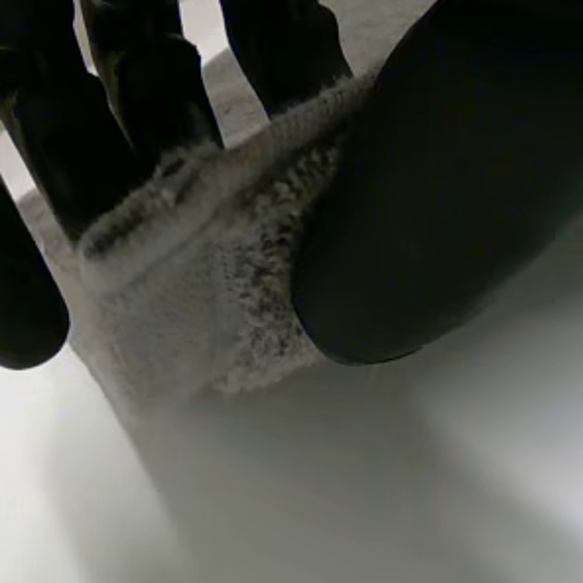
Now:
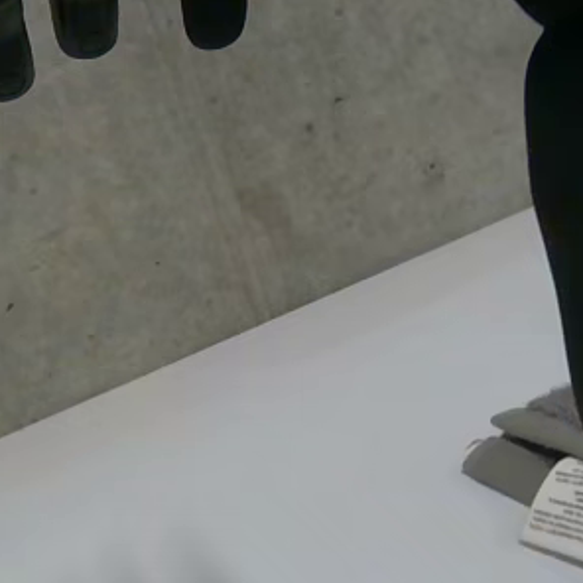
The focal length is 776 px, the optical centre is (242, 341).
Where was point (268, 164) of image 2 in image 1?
out of view
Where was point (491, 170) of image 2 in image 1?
out of view
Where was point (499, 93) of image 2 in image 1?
out of view
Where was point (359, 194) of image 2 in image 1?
out of view
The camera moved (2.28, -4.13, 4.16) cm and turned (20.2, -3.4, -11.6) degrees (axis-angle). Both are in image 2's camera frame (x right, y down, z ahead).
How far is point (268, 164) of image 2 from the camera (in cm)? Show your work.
In image 1: out of view, so can't triangulate
Depth ≈ 70.5 cm
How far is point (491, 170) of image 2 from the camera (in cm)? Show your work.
In image 1: out of view, so can't triangulate
Depth ≈ 78.5 cm
